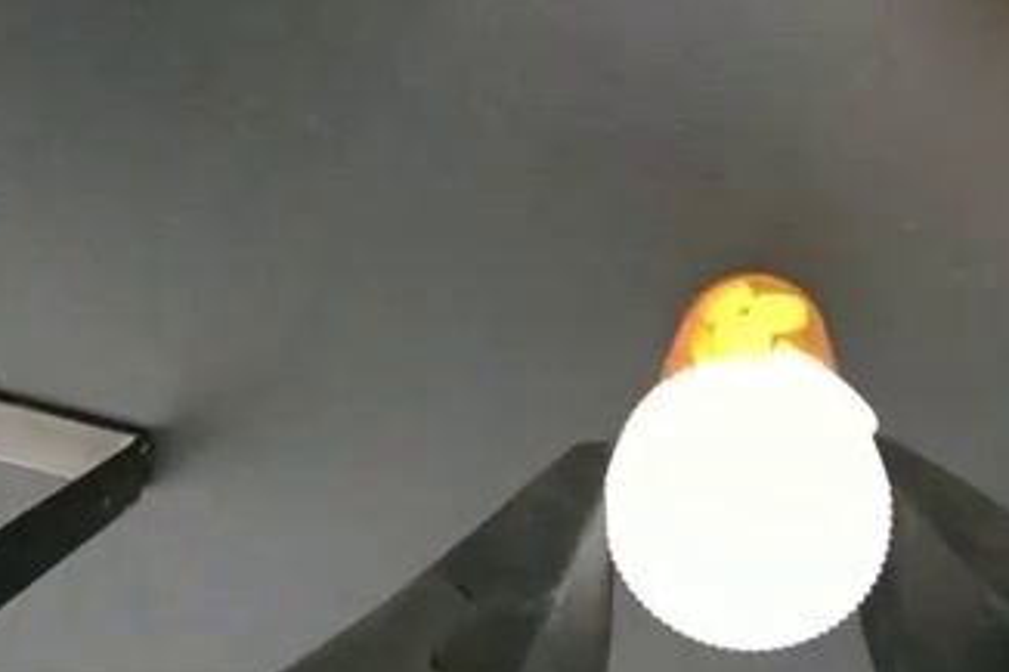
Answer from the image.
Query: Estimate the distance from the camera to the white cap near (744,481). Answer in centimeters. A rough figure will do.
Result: 9 cm.
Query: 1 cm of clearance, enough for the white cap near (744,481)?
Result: No.
